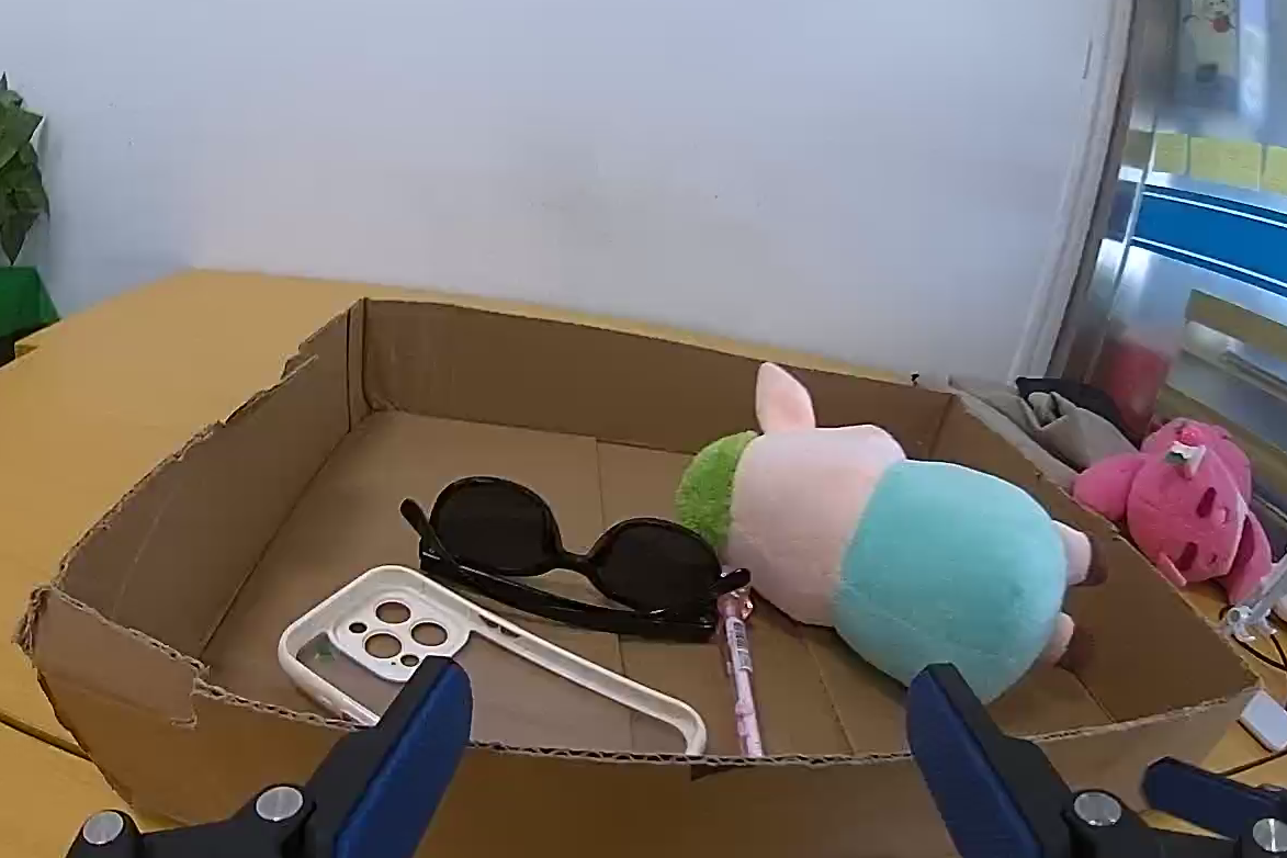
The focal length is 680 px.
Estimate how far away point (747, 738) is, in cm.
24.2
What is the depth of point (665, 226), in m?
0.865
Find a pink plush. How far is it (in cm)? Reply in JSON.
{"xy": [1178, 496], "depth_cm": 47.7}
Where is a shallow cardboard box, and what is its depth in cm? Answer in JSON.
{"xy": [551, 798], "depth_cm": 13.4}
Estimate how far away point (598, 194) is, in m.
0.832
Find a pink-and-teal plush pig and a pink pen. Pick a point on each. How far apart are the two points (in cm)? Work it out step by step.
Pink-and-teal plush pig: at (923, 561), depth ≈ 25.5 cm
Pink pen: at (734, 605), depth ≈ 30.6 cm
Offset across the image ≈ 7.6 cm
Depth offset = 30.6 - 25.5 = 5.1 cm
Straight-line distance = √(offset across the image² + depth offset²) = √(7.6² + 5.1²) = 9.2 cm
